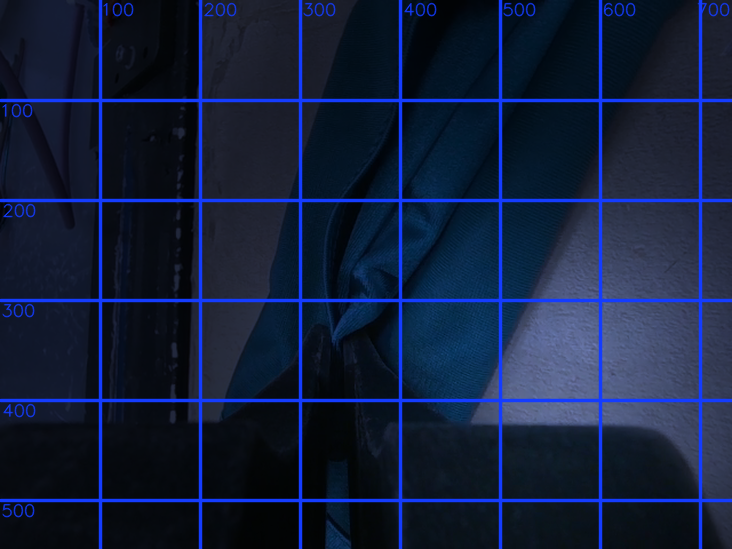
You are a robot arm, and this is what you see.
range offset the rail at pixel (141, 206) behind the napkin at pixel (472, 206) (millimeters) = 147
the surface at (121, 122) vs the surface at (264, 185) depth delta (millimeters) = 99
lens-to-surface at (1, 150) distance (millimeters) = 509
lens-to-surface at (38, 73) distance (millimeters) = 451
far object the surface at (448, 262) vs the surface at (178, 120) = surface at (178, 120)
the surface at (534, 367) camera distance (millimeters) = 117
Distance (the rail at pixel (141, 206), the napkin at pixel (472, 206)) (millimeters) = 212
